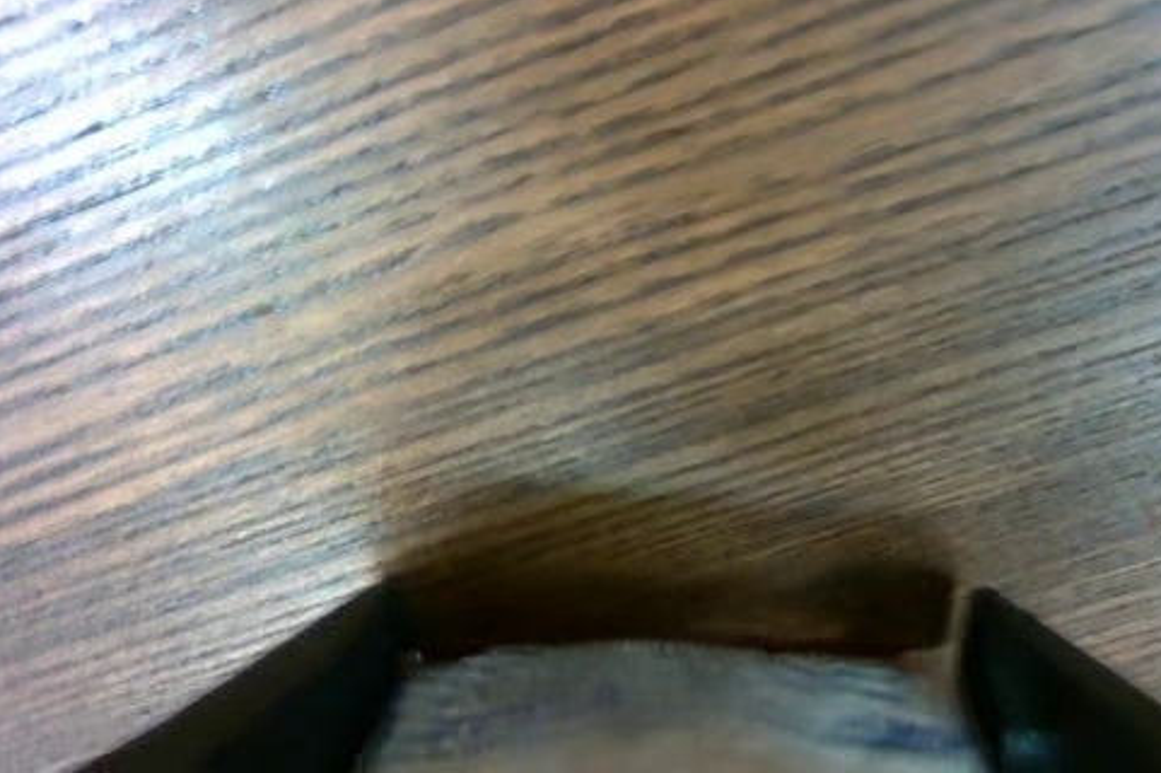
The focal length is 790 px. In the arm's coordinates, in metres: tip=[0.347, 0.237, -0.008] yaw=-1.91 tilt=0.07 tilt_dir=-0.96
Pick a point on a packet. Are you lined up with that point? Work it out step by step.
Packet: at (679, 713)
Spot straight below the gripper: (681, 623)
Offset right in the image ≈ -0.001 m
Offset up in the image ≈ -0.004 m
Image right, in the arm's axes = (cos(yaw), sin(yaw)) = (cos(-1.91), sin(-1.91)) = (-0.333, -0.943)
Image up, in the arm's axes = (-sin(yaw), cos(yaw)) = (0.943, -0.333)
Move = offset right · image right + offset up · image up = -0.001 · (-0.333, -0.943) + (-0.004) · (0.943, -0.333) = (-0.003, 0.002) m
Goal = tip + move = (0.347, 0.237) + (-0.003, 0.002) = (0.344, 0.239) m
Length of the move = √((-0.003)² + 0.002²) = 0.004 m
Lined up (within 0.02 m)? 0.004 < 0.02, so yes
